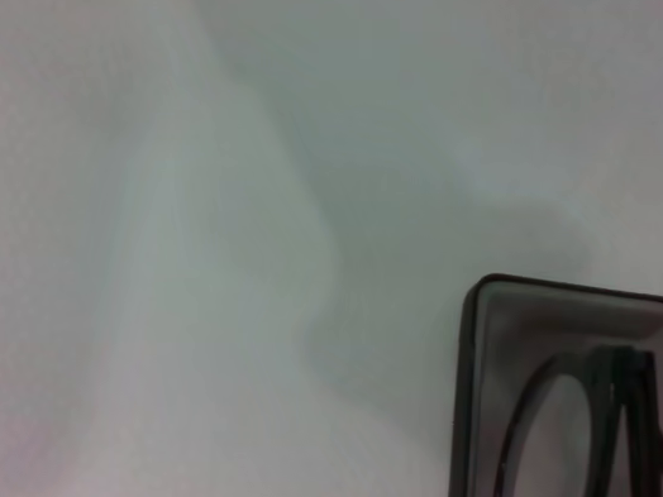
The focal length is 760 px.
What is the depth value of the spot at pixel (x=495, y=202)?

25.9 centimeters

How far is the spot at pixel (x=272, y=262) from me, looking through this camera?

24.9 centimeters

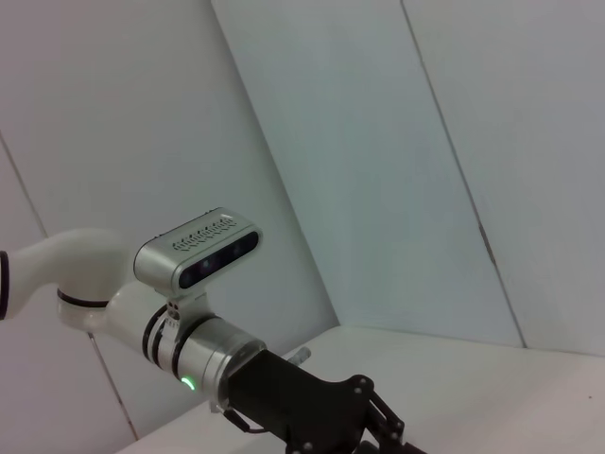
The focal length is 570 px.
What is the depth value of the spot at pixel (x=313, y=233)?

97.6 centimeters

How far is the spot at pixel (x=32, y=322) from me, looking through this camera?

81.3 centimeters

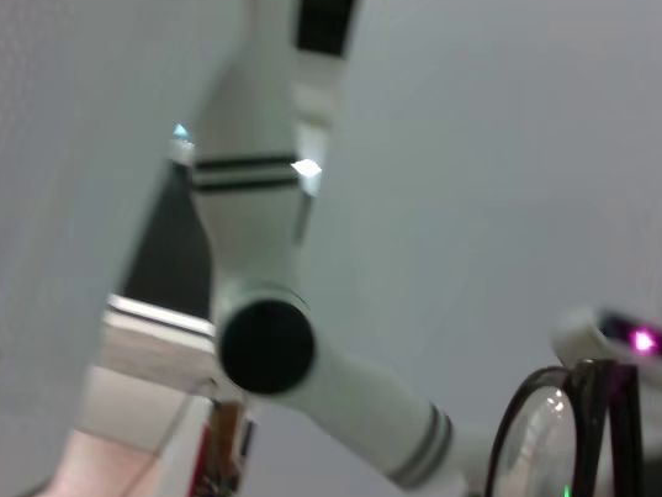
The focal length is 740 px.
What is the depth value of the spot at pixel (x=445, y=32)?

75.5 centimeters

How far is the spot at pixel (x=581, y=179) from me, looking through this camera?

71.5 centimeters

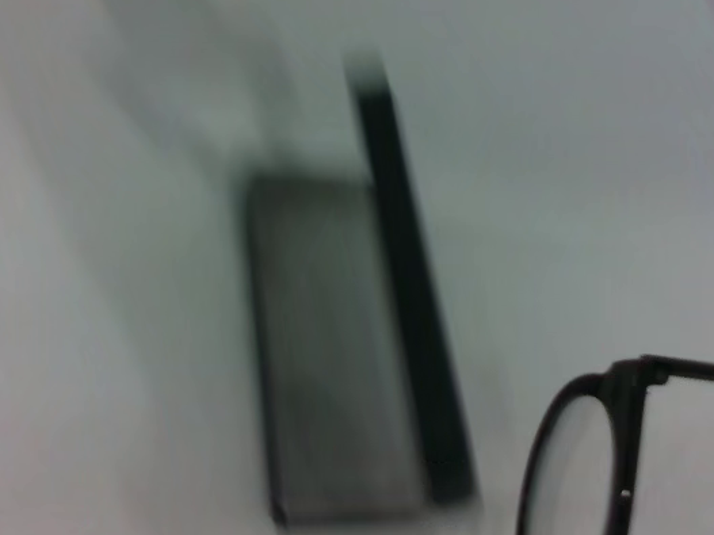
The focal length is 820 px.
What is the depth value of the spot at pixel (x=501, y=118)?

45.2 centimeters

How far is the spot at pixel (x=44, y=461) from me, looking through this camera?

30.9 centimeters

